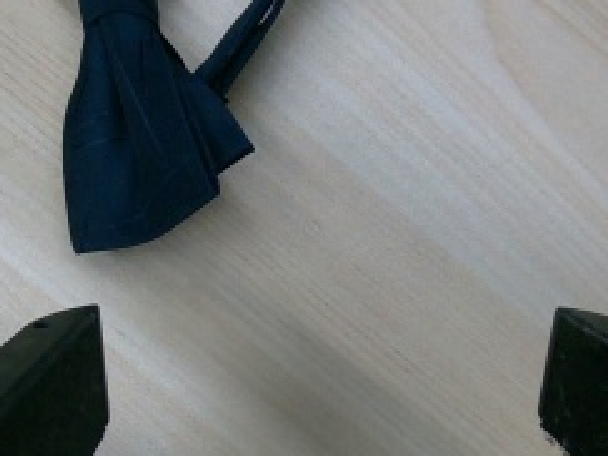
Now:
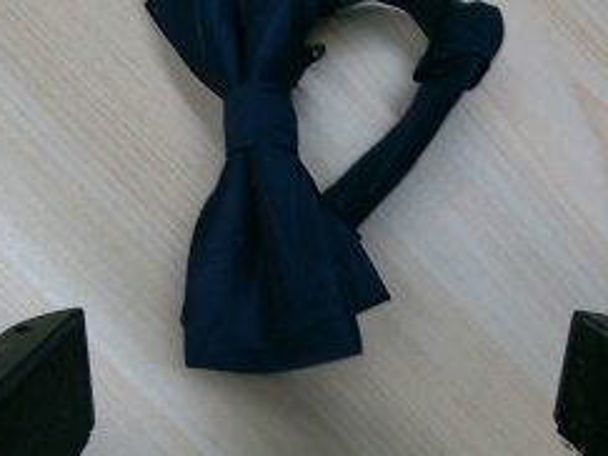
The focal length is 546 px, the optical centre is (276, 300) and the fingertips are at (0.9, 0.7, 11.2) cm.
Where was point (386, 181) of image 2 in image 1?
[245, 42]
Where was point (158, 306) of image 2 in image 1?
[49, 203]
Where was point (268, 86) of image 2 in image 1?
out of view
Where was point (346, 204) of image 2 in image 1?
[211, 69]
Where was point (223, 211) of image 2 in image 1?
[89, 88]
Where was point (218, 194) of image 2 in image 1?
[82, 73]
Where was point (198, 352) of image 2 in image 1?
[82, 234]
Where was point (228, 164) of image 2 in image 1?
[86, 40]
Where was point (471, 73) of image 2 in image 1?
out of view
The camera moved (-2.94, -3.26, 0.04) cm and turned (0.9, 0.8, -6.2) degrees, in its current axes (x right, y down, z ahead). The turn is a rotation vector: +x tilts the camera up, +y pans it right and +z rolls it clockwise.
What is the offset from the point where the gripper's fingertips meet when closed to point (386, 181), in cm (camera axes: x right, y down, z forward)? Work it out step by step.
Same point in image 1: (245, 42)
Lens distortion: small
With the camera's turn undone = (245, 42) rotated by (-0.9, -0.8, 6.2) degrees = (265, 50)
Parallax in y = 50 - 181 = -131 px
Pixels from centre = 50 - 300 = -250 px
Depth = (focal length · move down - pixels from centre · move ahead) / parallax = (546 · (-3.26) - (-250) · 0.04) / (-131) = (-1779.96 - (-10)) / (-131) = -1769.96 / (-131) = 13.5 cm
Right of the camera = (x - centre x) · depth / focal length = (386 - 276) · 13.5 / 546 = 2.7 cm
Down from the camera = (y - centre y) · depth / focal length = (181 - 300) · 13.5 / 546 = -2.9 cm
From the fingertips = (right, down, depth) - fingertips = (2.7, -2.9, 13.5) - (0.9, 0.7, 11.2) = (1.8, -3.6, 2.3) cm
If I closed now, would that point be between the fingertips? no
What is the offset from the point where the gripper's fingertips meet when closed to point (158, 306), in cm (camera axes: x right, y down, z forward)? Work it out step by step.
Same point in image 1: (49, 203)
Lens distortion: small
With the camera's turn undone = (49, 203) rotated by (-0.9, -0.8, 6.2) degrees = (52, 187)
Parallax in y = 187 - 306 = -119 px
Pixels from centre = 187 - 300 = -113 px
Depth = (focal length · move down - pixels from centre · move ahead) / parallax = (546 · (-3.26) - (-113) · 0.04) / (-119) = (-1779.96 - (-4.52)) / (-119) = -1775.44 / (-119) = 14.9 cm
Right of the camera = (x - centre x) · depth / focal length = (158 - 276) · 14.9 / 546 = -3.2 cm
Down from the camera = (y - centre y) · depth / focal length = (306 - 300) · 14.9 / 546 = 0.2 cm
From the fingertips = (right, down, depth) - fingertips = (-3.2, 0.2, 14.9) - (0.9, 0.7, 11.2) = (-4.1, -0.5, 3.7) cm
If I closed now, would that point be between the fingertips? no
